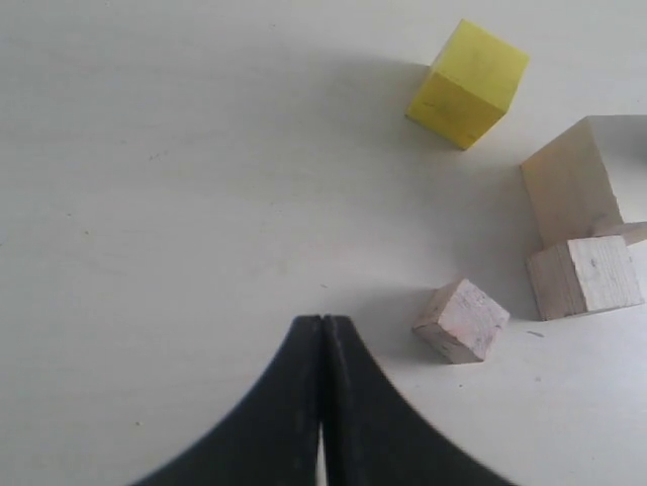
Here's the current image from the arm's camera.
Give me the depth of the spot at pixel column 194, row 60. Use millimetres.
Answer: 388 millimetres.
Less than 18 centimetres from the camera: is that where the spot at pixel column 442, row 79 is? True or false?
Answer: False.
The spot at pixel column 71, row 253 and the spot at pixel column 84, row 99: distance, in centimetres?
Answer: 11.3 centimetres.
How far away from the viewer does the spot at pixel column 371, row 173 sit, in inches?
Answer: 15.4 inches.
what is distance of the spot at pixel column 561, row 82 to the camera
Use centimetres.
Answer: 46.9 centimetres.
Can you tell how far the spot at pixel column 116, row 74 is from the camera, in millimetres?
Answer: 369 millimetres.
